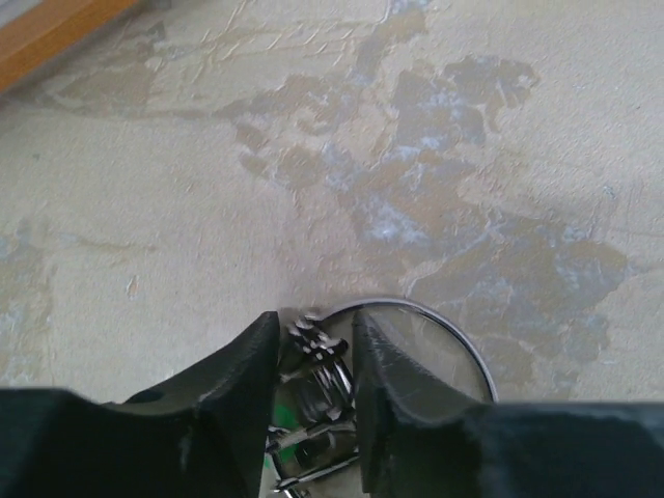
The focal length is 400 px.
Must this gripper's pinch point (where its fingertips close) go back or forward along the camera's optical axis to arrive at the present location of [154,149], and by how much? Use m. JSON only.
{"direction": "forward", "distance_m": 0.020}

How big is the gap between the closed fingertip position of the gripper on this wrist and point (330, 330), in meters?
0.008

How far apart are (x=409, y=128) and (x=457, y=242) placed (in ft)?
0.17

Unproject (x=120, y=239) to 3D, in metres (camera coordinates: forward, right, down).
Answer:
(0.162, -0.088, -0.005)

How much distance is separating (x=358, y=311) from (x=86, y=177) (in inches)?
4.96

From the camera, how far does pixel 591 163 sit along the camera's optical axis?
0.16m

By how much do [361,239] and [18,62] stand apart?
15.0 centimetres

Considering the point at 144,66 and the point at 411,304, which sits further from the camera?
the point at 144,66

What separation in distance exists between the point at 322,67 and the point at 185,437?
0.516 ft

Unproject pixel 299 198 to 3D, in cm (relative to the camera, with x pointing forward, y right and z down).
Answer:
(16.2, -1.5, -2.2)

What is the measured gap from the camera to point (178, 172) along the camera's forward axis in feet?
0.55

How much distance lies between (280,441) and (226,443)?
81mm

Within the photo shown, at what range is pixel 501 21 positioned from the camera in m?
0.17

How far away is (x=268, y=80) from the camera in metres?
0.17

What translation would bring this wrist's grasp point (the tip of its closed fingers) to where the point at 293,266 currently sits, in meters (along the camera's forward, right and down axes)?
(0.009, -0.009, -0.020)

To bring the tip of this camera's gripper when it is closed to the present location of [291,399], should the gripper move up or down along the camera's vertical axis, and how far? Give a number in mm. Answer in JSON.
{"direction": "down", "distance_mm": 29}

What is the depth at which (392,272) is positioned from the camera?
6.10 inches

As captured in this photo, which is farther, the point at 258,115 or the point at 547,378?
the point at 258,115

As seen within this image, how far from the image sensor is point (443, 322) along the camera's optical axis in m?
0.15

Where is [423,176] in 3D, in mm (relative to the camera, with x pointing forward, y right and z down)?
(161, 34, -30)

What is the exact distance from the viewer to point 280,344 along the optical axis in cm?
15.2

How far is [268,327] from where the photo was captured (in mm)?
123

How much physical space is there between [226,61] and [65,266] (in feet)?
0.35

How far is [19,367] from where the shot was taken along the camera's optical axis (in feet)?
0.51
